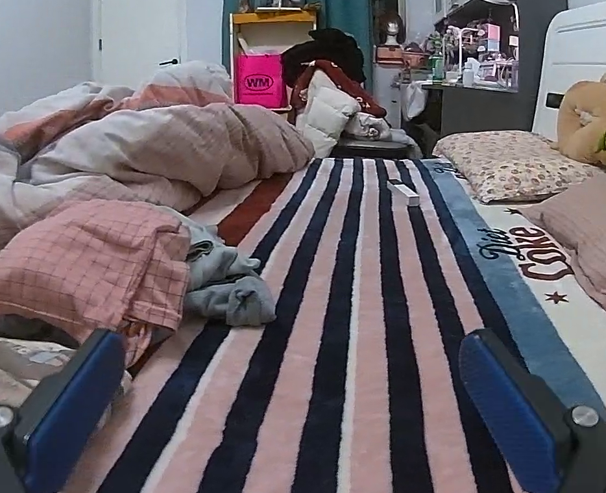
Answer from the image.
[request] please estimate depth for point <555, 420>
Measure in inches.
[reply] about 3 inches
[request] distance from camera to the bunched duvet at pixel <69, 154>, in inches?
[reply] about 25 inches
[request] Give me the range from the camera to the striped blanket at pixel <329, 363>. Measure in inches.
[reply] about 16 inches
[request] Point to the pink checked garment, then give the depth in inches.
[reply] <89, 265>, 15 inches
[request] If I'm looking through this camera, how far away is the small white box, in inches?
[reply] about 37 inches
